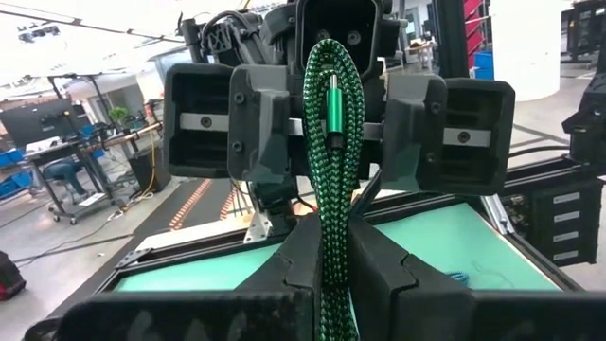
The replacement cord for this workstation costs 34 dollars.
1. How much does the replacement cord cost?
The replacement cord costs 34 dollars.
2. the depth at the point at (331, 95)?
About 4.5 inches from the camera.
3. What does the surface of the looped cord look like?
Braided, with small light flecks
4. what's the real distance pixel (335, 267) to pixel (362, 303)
The distance is about 0.7 inches.
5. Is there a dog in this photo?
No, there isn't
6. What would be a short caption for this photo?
Looped cord at a robot gripper
